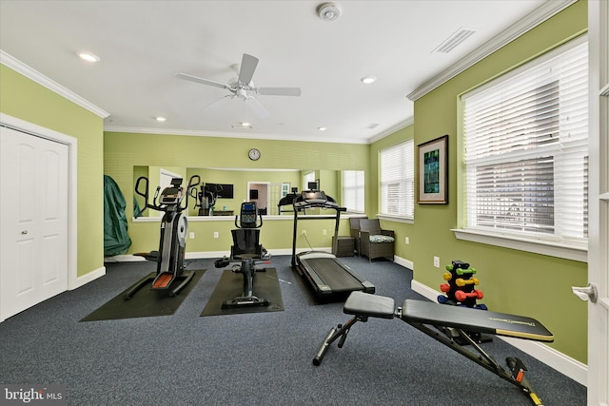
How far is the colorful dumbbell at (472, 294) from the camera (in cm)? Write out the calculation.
Edge pixels: (454, 296), (483, 295)
True size ~ 25.2 cm
Size in pixels = sqrt((483 - 454)**2 + (296 - 295)**2) = 29 px
Focal length ~ 250 px
Distance = focal length * true size / size in pixels = 250 * 25.2 / 29 = 217.2 cm
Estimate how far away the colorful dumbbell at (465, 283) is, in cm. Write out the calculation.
Edge pixels: (455, 282), (479, 282)
True size ~ 21.3 cm
Size in pixels = 479 - 455 = 24 px
Distance = focal length * true size / size in pixels = 250 * 21.3 / 24 = 221.9 cm
